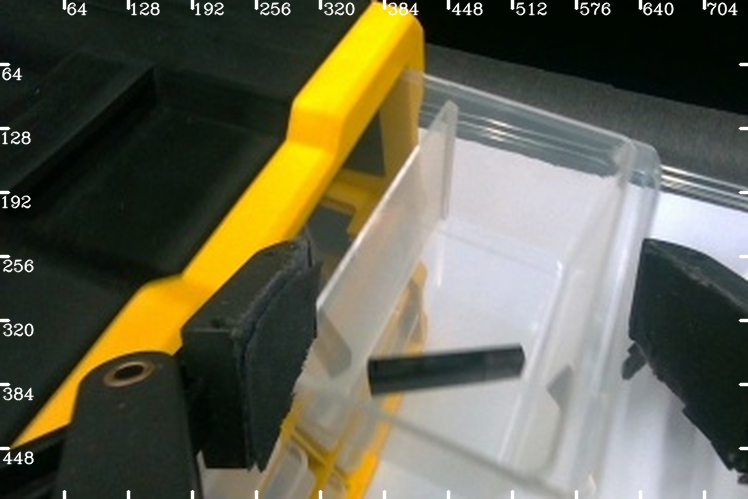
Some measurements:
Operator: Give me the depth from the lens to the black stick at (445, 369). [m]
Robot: 0.19 meters
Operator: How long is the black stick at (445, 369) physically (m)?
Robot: 0.06 meters
